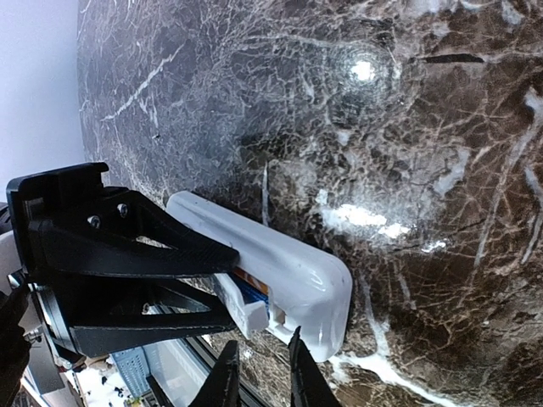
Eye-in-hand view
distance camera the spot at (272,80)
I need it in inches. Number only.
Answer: 4.3
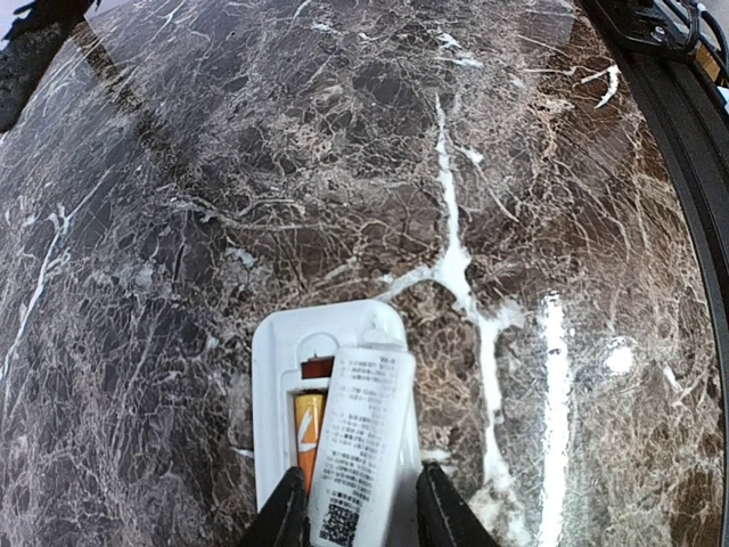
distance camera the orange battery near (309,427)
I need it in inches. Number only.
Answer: 4.1
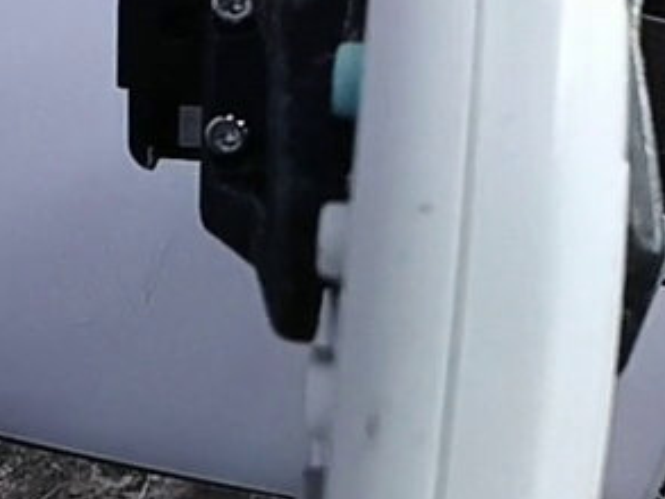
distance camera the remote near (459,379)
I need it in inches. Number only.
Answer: 1.9
